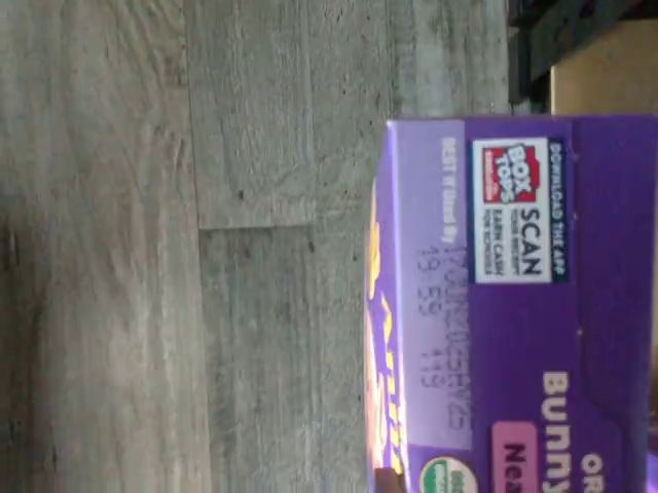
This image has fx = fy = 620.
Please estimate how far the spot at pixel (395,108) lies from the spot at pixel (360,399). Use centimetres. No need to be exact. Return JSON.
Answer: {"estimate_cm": 21}
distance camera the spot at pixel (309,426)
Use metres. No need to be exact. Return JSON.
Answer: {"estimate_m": 0.45}
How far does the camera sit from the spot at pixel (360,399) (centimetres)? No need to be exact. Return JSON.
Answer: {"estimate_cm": 45}
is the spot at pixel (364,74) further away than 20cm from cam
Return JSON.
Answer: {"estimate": true}
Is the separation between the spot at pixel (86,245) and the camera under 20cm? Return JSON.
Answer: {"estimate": false}
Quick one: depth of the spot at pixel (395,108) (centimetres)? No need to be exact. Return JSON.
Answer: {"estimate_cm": 44}
